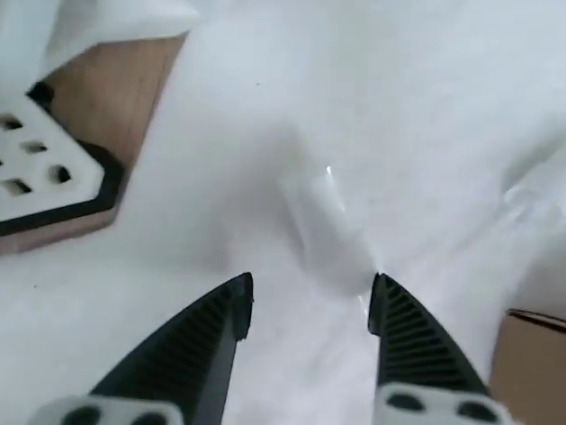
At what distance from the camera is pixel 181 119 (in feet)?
0.48

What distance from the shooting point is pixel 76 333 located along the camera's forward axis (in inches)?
5.91

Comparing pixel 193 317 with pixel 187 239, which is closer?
pixel 193 317

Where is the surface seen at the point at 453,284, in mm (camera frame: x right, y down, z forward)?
(73, 31, 173)

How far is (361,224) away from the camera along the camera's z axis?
0.16m

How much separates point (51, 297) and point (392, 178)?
0.441 feet

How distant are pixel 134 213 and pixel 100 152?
0.02 meters

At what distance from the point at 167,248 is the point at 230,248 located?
2.3 centimetres

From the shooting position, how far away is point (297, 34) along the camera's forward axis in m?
0.14

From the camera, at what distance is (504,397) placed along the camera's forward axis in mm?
173

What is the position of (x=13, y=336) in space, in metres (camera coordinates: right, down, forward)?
(-0.096, 0.044, 0.147)

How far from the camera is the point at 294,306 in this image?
0.16 metres

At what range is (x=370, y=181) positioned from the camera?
0.16m

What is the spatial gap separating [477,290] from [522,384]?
0.04 metres

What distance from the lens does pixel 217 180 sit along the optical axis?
0.495ft

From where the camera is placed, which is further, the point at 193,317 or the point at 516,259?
the point at 516,259
